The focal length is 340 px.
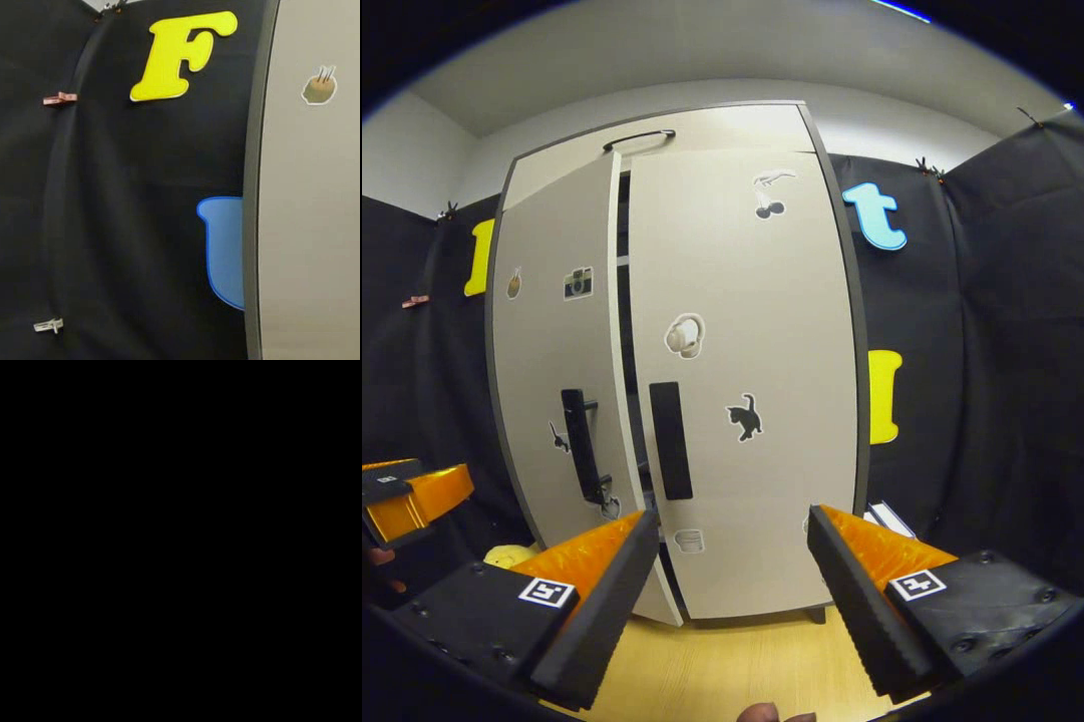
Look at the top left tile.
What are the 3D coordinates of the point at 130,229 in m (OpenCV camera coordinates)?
(-0.141, 0.143, 0.893)

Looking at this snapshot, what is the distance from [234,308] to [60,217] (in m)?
0.577

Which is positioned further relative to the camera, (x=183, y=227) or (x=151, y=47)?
(x=151, y=47)

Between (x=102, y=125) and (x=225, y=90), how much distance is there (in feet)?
1.274

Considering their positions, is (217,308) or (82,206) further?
(82,206)

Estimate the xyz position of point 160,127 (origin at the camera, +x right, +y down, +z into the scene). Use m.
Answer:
(-0.062, -0.160, 0.911)

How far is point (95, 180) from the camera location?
95.0cm

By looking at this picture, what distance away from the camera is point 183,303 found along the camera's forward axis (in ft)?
2.715

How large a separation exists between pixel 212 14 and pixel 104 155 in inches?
22.15

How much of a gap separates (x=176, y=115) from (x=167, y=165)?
0.151 m

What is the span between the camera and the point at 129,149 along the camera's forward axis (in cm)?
93.8

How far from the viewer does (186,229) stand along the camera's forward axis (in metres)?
0.846

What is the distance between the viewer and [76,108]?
103.2cm

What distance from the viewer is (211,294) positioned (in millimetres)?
804

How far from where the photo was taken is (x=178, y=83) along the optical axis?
911 mm

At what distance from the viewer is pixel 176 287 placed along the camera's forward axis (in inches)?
33.09

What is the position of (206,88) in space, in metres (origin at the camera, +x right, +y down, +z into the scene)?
(0.055, -0.275, 0.874)

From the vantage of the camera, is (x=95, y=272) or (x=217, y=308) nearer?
(x=217, y=308)

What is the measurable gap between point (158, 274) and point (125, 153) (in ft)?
1.235

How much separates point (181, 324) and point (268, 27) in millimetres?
792

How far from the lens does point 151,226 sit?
34.87 inches
